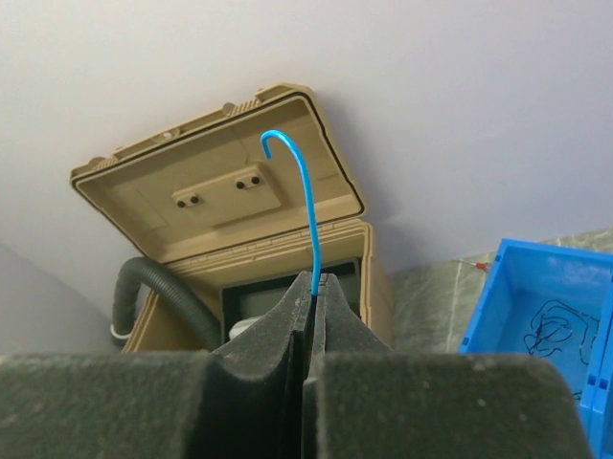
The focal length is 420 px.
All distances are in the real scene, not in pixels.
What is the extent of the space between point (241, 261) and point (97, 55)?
0.38 meters

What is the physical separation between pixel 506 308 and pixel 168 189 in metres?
0.58

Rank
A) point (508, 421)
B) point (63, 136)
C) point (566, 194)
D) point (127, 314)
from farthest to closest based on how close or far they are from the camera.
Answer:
point (127, 314)
point (63, 136)
point (566, 194)
point (508, 421)

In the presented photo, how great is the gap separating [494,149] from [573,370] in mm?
320

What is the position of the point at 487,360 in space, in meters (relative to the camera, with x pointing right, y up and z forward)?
(0.014, -0.010, 0.032)

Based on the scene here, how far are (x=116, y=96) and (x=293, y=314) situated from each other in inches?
24.19

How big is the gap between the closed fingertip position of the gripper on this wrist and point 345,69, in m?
0.45

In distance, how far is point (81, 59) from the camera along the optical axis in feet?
1.89

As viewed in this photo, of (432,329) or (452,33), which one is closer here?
(452,33)

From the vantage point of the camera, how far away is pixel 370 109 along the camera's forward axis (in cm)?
56.7

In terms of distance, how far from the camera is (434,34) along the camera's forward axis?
19.02 inches

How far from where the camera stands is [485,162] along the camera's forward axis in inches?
23.52

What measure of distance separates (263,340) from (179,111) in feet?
1.94

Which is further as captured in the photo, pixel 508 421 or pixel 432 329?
pixel 432 329

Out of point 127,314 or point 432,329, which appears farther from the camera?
point 127,314

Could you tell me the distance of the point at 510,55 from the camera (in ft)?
1.59

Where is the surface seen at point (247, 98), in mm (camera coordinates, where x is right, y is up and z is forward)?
(-81, 183, 586)

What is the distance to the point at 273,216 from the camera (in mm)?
726

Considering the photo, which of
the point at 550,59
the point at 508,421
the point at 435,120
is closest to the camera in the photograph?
the point at 508,421

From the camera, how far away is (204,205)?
720mm

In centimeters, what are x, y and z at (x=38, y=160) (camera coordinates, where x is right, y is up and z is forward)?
(-44.6, 11.6, 71.7)

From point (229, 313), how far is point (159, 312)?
132 millimetres

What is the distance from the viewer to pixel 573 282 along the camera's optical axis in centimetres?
55.7

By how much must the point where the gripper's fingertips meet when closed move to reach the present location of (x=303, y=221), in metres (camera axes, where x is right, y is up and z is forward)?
(-0.009, 0.032, 0.555)

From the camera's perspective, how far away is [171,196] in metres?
0.73

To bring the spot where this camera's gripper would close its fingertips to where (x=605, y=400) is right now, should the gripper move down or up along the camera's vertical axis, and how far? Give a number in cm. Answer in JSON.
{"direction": "down", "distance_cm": 15.8}

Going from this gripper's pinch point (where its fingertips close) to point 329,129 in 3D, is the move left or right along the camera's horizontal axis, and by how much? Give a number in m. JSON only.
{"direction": "right", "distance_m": 0.027}
